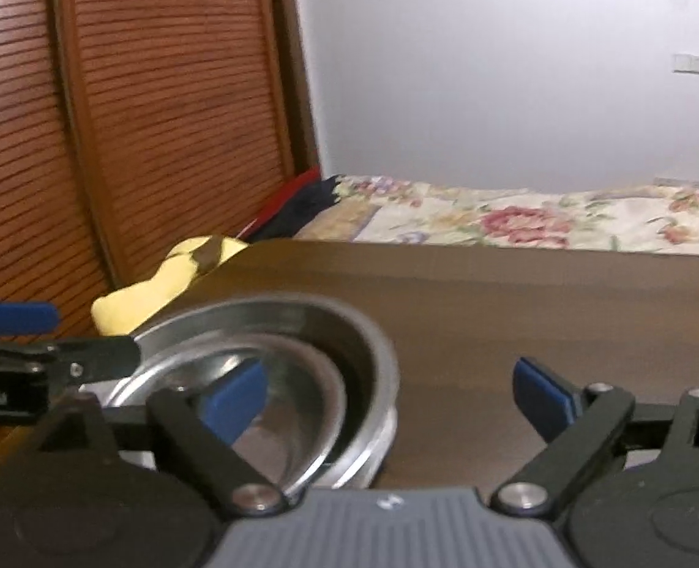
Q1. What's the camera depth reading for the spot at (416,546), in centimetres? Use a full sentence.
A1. The spot at (416,546) has a depth from the camera of 5.0 centimeters.

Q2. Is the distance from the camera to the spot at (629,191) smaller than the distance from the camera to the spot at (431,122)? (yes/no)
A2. yes

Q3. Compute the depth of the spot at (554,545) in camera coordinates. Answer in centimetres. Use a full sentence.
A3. The distance between the lens and the spot at (554,545) is 4.6 centimeters.

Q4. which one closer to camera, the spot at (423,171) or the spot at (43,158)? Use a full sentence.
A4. In this photo, of the spot at (423,171) and the spot at (43,158), the one closer to the camera is the spot at (43,158).

